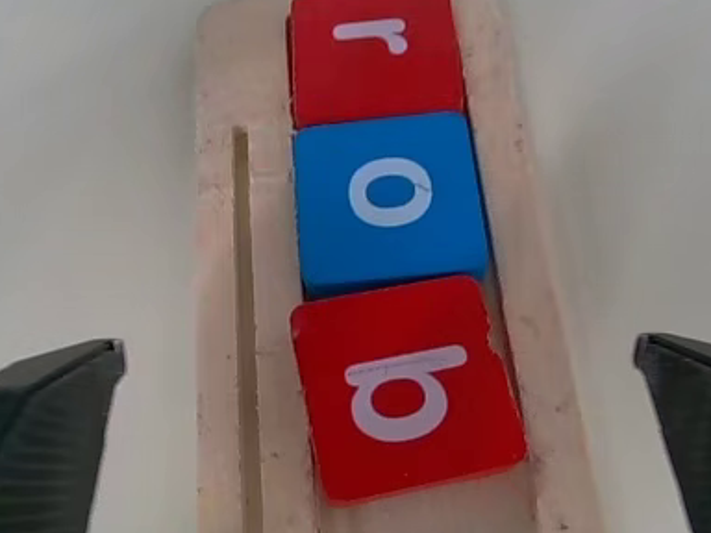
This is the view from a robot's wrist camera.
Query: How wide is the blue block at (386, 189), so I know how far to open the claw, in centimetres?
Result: 3.2 cm
